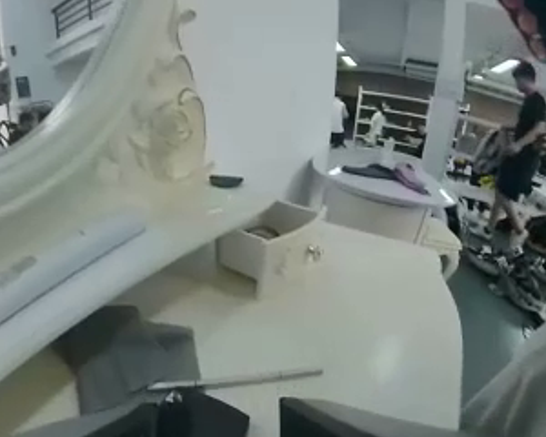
- the thin stick seen at (241, 381) or the point at (293, 62) nearer to camera
- The thin stick seen at (241, 381)
- am i right that the point at (250, 110) is further from camera than the point at (168, 303)
Answer yes or no.
- Yes
- How far apart, point to point, are the thin stick seen at (241, 381) and the point at (268, 150)?
- 70.3 centimeters
- Which one's further back, the point at (390, 59) or the point at (162, 199)?
- The point at (390, 59)
- Which is further into the scene, the point at (150, 392) or the point at (268, 150)?
- The point at (268, 150)
- how far away is the point at (390, 59) from the point at (162, 199)
- 525.9 centimeters
- What's the spatial distance between the point at (150, 392) and the point at (250, 110)?
- 63.4 centimeters
